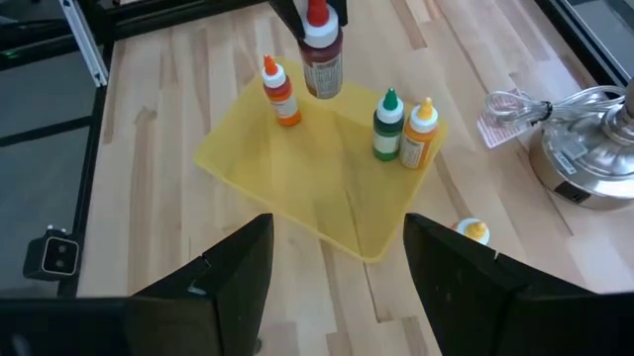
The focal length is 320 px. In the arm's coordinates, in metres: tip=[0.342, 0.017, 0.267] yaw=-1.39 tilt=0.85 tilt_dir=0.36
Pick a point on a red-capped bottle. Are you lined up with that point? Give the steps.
Red-capped bottle: pixel (320, 45)
Going straight down, the gripper lands at: (375, 307)
Error right in the image ≈ -0.018 m
Error up in the image ≈ 0.153 m
Image right, in the arm's axes = (cos(yaw), sin(yaw)) = (cos(-1.39), sin(-1.39)) = (0.180, -0.984)
Image up, in the arm's axes = (-sin(yaw), cos(yaw)) = (0.984, 0.180)
Move = error right · image right + error up · image up = -0.018 · (0.180, -0.984) + 0.153 · (0.984, 0.180) = (0.147, 0.045) m
Goal = tip + move = (0.342, 0.017) + (0.147, 0.045) = (0.489, 0.062) m
Length of the move = √(0.147² + 0.045²) = 0.154 m
Lined up (within 0.02 m)? 0.154 ≥ 0.02, so no
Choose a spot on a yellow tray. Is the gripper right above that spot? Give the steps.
Yellow tray: pixel (304, 166)
Going straight down, the gripper lands at: (375, 307)
Error right in the image ≈ -0.079 m
Error up in the image ≈ 0.178 m
Image right, in the arm's axes = (cos(yaw), sin(yaw)) = (cos(-1.39), sin(-1.39)) = (0.180, -0.984)
Image up, in the arm's axes = (-sin(yaw), cos(yaw)) = (0.984, 0.180)
Move = error right · image right + error up · image up = -0.079 · (0.180, -0.984) + 0.178 · (0.984, 0.180) = (0.161, 0.110) m
Goal = tip + move = (0.342, 0.017) + (0.161, 0.110) = (0.503, 0.127) m
Length of the move = √(0.161² + 0.110²) = 0.195 m
Lined up (within 0.02 m)? 0.195 ≥ 0.02, so no
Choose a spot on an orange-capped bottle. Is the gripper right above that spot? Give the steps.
Orange-capped bottle: pixel (278, 88)
Going straight down, the gripper lands at: (375, 307)
Error right in the image ≈ -0.094 m
Error up in the image ≈ 0.244 m
Image right, in the arm's axes = (cos(yaw), sin(yaw)) = (cos(-1.39), sin(-1.39)) = (0.180, -0.984)
Image up, in the arm's axes = (-sin(yaw), cos(yaw)) = (0.984, 0.180)
Move = error right · image right + error up · image up = -0.094 · (0.180, -0.984) + 0.244 · (0.984, 0.180) = (0.223, 0.136) m
Goal = tip + move = (0.342, 0.017) + (0.223, 0.136) = (0.565, 0.153) m
Length of the move = √(0.223² + 0.136²) = 0.261 m
Lined up (within 0.02 m)? 0.261 ≥ 0.02, so no
